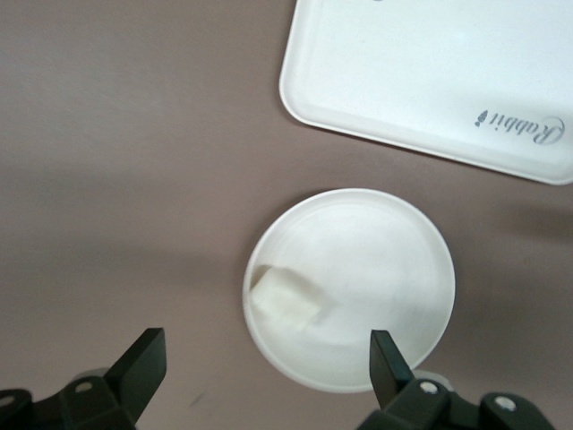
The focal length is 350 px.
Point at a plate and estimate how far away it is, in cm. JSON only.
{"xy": [374, 255], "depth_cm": 33.6}
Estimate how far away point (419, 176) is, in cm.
33.1
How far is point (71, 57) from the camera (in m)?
0.31
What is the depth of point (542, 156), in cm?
32.8
